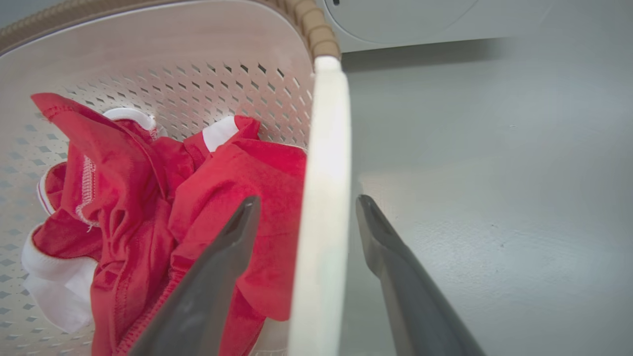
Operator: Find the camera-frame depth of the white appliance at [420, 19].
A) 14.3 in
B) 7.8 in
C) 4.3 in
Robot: B) 7.8 in
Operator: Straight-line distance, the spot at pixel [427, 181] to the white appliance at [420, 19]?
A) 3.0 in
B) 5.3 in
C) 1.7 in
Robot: B) 5.3 in
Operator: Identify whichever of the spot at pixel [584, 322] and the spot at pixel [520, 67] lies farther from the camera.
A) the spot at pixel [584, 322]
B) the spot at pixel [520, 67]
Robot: B) the spot at pixel [520, 67]
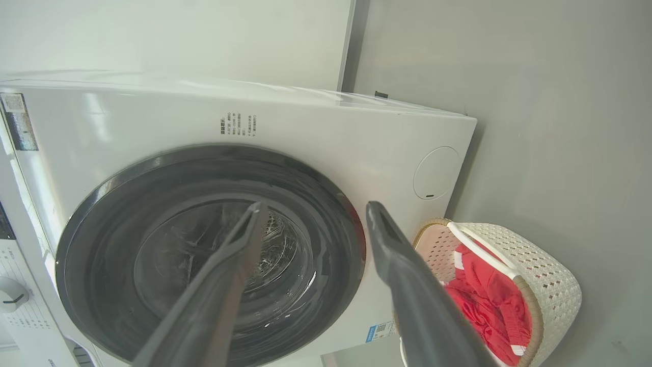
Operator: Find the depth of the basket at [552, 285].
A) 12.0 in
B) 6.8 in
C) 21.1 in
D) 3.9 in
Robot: A) 12.0 in
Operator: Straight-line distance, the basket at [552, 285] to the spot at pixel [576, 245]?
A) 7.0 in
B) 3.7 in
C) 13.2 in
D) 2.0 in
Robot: B) 3.7 in
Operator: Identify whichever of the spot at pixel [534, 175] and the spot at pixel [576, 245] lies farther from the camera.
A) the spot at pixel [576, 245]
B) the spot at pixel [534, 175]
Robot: B) the spot at pixel [534, 175]
